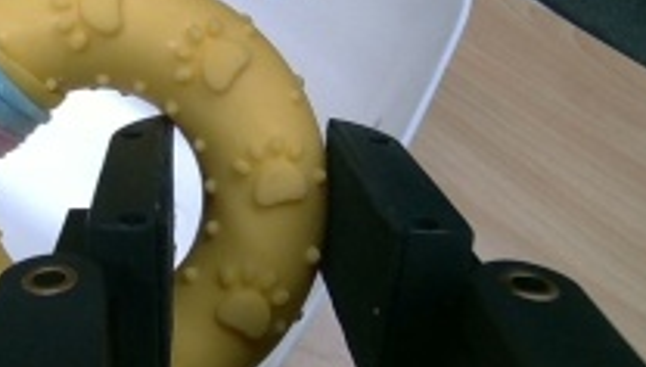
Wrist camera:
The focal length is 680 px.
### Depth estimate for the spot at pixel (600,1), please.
The depth is 124.4 centimetres.

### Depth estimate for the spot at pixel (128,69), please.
The depth is 9.0 centimetres.

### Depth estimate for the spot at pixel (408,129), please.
The depth is 18.4 centimetres.

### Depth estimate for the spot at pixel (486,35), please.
The depth is 39.0 centimetres.

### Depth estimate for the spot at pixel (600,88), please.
The depth is 39.8 centimetres.

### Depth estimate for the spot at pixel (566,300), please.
The depth is 7.4 centimetres.

